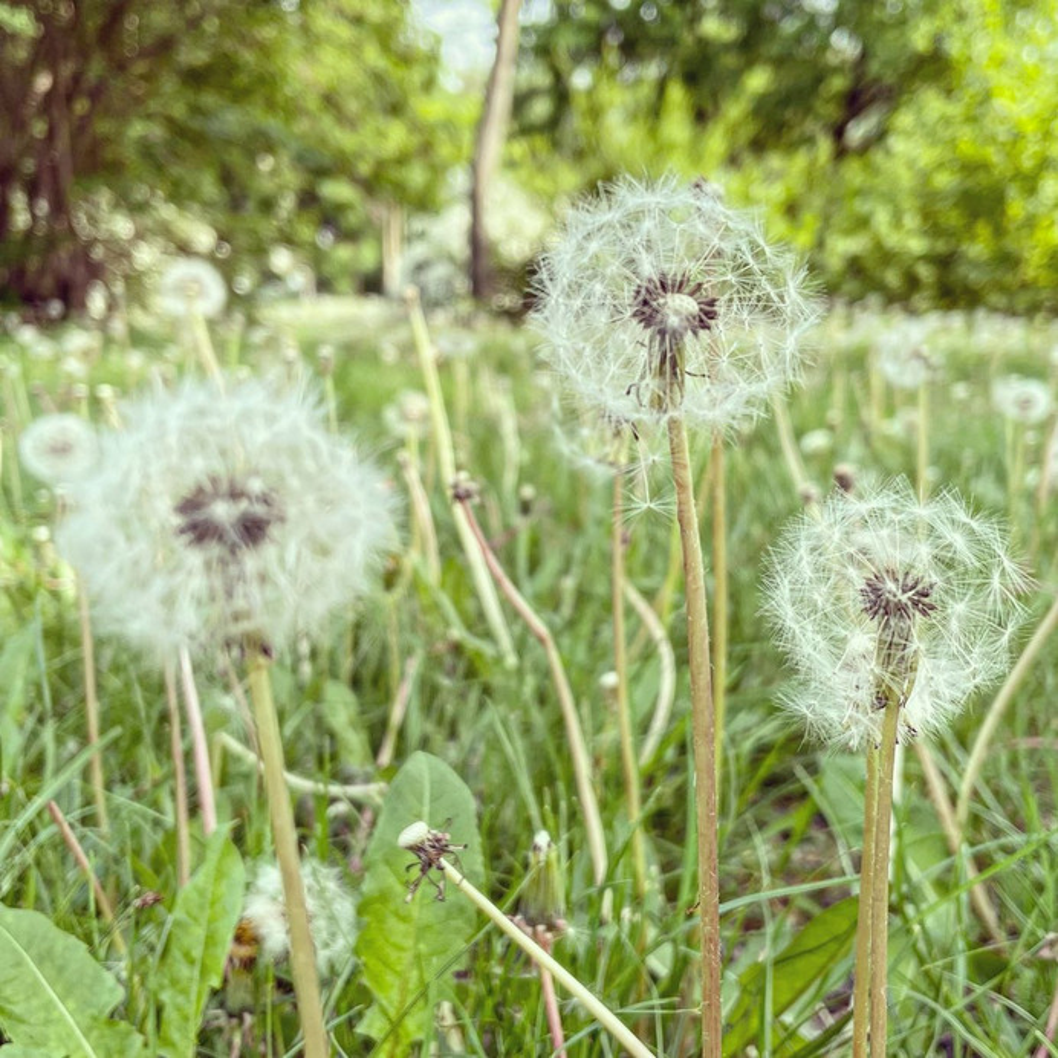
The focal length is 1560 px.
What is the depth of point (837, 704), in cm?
25.0
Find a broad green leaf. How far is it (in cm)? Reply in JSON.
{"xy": [421, 921], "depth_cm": 30.9}
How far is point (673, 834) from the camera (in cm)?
42.5
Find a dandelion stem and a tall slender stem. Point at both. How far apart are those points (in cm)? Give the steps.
Dandelion stem: pixel (623, 691), depth ≈ 33.4 cm
Tall slender stem: pixel (701, 733), depth ≈ 23.6 cm
Difference in the image plane ≈ 0.7 cm
Depth difference = 33.4 - 23.6 = 9.8 cm
Distance = √(difference in the image plane² + depth difference²) = √(0.7² + 9.8²) = 9.8 cm
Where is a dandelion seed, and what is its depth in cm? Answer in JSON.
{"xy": [223, 519], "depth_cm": 23.0}
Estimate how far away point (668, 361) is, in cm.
24.2
